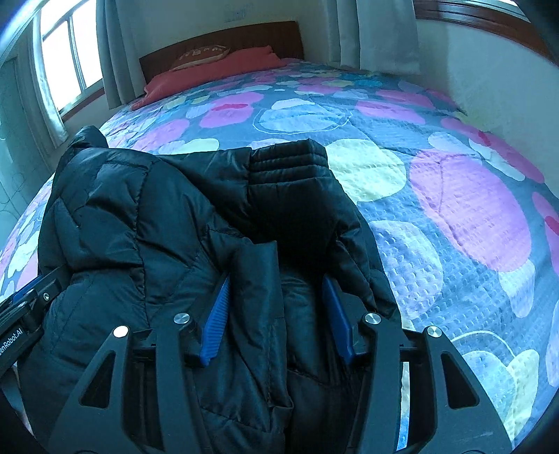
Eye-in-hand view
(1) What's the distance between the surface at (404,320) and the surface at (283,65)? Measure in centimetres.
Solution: Somewhere around 128.6 cm.
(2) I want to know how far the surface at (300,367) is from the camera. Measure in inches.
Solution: Close to 3.3 in.
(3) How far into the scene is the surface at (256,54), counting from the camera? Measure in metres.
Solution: 1.005 m or so.
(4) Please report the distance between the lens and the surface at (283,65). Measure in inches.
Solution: About 37.8 in.
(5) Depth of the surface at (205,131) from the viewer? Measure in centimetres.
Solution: It's roughly 33.5 cm from the lens.
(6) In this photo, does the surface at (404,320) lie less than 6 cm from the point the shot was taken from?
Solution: Nope
